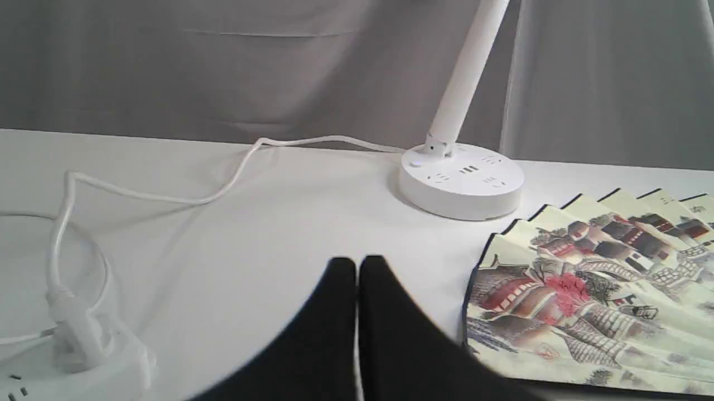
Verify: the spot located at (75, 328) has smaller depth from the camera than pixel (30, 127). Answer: yes
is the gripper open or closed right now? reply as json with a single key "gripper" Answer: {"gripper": "closed"}
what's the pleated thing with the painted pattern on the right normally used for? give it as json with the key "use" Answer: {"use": "waving by hand to cool yourself with moving air"}
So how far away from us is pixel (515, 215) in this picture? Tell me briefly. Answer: Roughly 22 inches from the viewpoint.
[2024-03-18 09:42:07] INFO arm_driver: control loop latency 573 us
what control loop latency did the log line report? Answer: the log reported a control loop latency of 573 us.
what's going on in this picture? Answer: a dark gripper points out over a white table that has a white lamp-like object with a round base, a white cable, and a pleated fan with a printed picture of buildings, with a grey curtain-like backdrop behind.
